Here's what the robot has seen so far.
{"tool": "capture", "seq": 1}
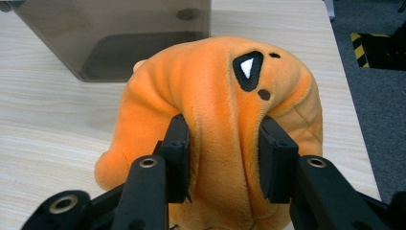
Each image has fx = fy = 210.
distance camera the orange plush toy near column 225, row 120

0.086 metres

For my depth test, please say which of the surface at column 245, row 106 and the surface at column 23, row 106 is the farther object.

the surface at column 23, row 106

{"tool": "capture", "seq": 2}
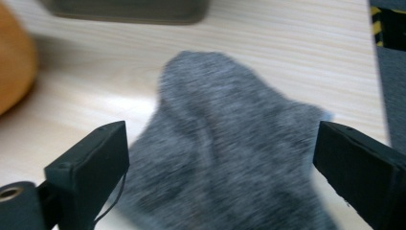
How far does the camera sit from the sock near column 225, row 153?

0.153 metres

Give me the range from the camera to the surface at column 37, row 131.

0.171 metres

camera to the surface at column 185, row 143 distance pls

0.162 metres

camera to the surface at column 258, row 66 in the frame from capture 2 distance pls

0.202 metres

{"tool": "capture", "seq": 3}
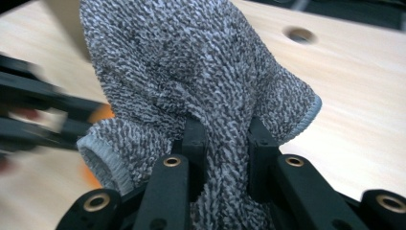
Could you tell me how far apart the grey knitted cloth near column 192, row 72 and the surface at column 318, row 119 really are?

0.220 metres

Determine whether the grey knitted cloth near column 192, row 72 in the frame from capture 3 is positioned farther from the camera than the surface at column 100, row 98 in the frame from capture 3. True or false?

false

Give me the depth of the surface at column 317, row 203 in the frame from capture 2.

0.131 metres

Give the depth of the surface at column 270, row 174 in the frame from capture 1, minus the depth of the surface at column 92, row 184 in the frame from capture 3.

-0.131 metres

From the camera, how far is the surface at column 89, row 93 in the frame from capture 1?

0.283 metres

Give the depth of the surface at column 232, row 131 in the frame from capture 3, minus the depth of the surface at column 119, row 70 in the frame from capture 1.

-0.200 metres

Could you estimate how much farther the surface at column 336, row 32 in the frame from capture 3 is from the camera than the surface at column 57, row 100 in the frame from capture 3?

0.225 metres

